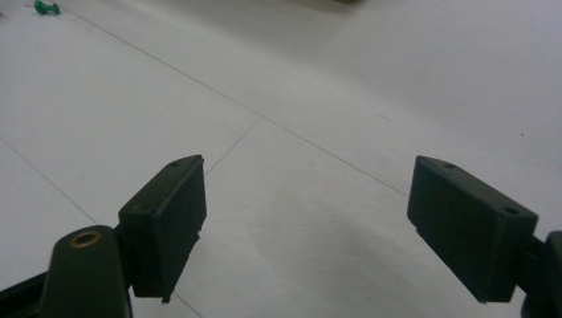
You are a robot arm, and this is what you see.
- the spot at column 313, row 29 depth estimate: 210 mm
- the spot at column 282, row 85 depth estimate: 179 mm
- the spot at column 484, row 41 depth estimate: 208 mm
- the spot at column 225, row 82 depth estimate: 179 mm
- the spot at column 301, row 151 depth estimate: 152 mm
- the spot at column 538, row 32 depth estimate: 214 mm
